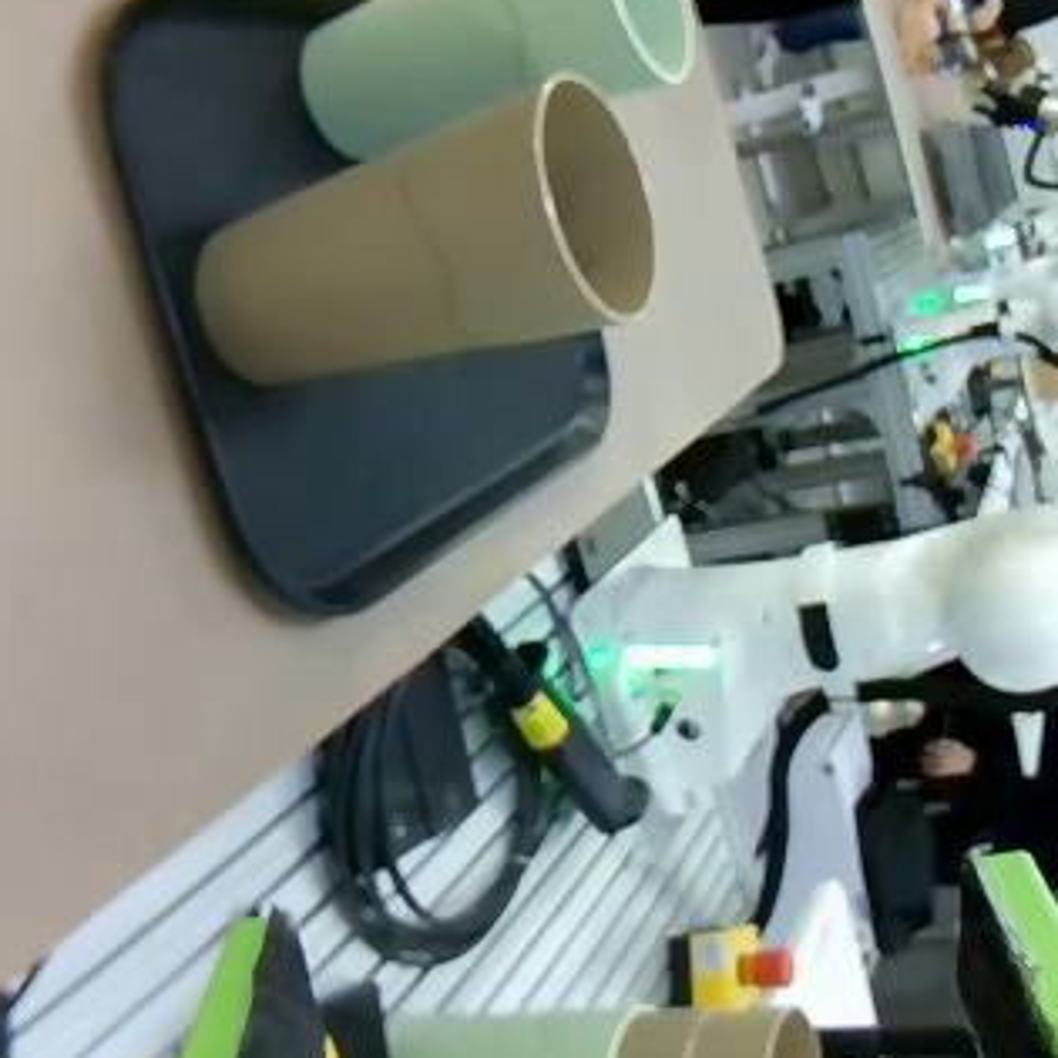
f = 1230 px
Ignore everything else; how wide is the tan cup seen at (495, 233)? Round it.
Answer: 7 cm.
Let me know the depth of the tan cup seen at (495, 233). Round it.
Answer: 38 cm.
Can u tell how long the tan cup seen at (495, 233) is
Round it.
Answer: 17 cm.
